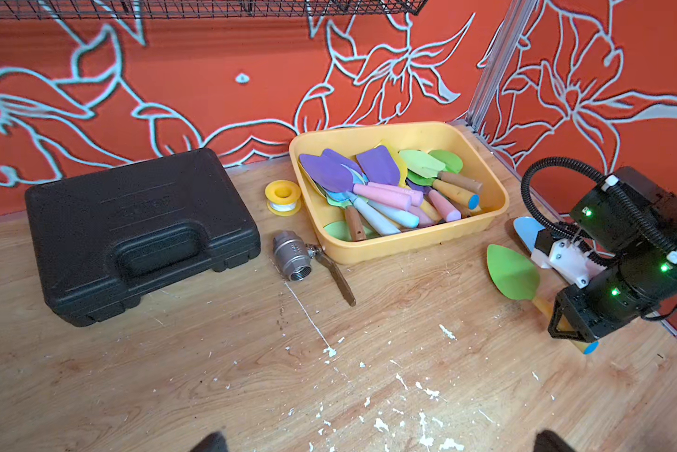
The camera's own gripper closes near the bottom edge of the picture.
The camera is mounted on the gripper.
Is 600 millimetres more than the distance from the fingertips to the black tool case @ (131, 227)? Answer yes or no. Yes.
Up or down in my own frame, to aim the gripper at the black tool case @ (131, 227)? Down.
